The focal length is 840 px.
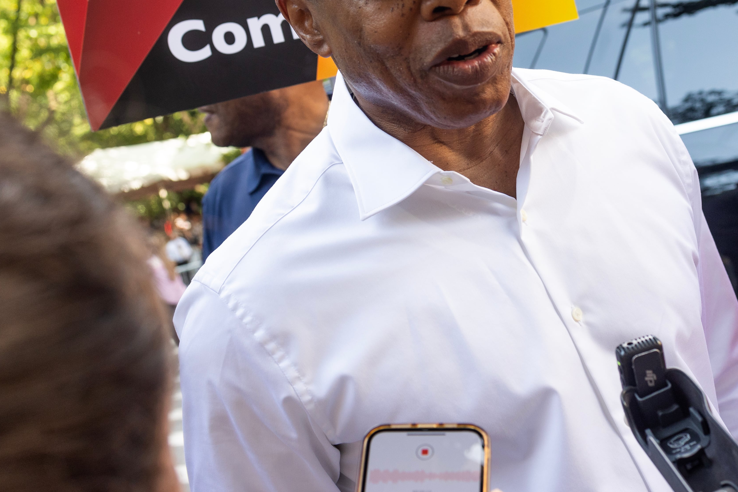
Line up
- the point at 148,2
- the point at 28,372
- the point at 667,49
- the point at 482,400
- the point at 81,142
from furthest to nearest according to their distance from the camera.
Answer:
the point at 667,49, the point at 148,2, the point at 482,400, the point at 81,142, the point at 28,372

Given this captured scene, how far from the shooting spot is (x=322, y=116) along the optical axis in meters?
3.15

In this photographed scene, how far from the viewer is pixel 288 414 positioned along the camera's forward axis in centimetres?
152

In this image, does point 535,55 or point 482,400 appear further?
point 535,55

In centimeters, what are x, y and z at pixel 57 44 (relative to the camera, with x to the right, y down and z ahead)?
(-474, -309, 1316)

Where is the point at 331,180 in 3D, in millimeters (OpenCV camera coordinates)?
(-72, -131, 1676)

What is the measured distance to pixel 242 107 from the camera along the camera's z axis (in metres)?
3.01

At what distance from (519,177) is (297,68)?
0.88 metres

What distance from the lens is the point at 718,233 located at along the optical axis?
295 centimetres

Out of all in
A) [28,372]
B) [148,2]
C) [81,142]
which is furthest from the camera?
[148,2]

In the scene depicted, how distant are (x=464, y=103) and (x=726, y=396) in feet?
2.90

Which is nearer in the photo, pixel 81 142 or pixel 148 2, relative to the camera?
pixel 81 142

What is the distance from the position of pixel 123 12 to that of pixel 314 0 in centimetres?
67

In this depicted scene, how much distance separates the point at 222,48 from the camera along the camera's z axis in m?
2.25

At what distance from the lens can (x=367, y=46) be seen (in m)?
1.69

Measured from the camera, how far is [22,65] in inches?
549

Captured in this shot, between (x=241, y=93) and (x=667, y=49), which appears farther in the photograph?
(x=667, y=49)

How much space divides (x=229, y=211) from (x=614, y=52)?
1.69 m

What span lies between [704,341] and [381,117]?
2.66ft

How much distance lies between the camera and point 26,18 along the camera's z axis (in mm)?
13425

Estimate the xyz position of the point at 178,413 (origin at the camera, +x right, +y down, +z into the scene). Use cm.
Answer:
(-162, 143, 740)

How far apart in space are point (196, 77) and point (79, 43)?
0.30 meters

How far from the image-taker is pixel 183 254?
442 inches
